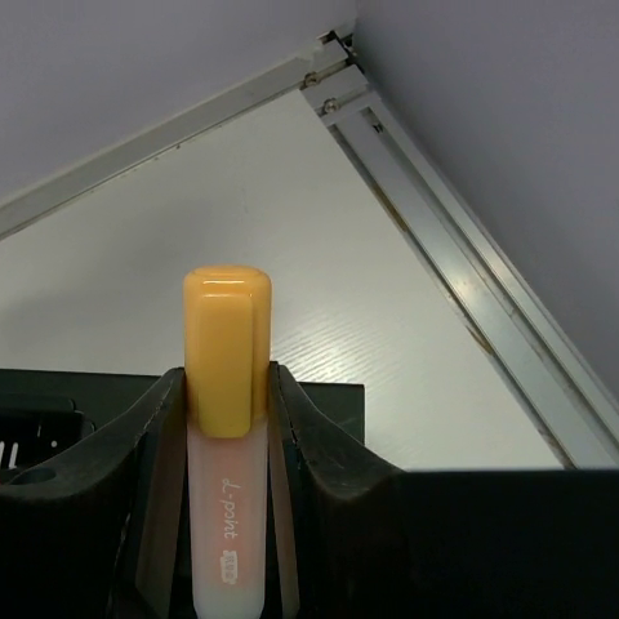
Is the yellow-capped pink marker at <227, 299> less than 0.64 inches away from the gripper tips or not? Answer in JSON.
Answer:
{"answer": false}
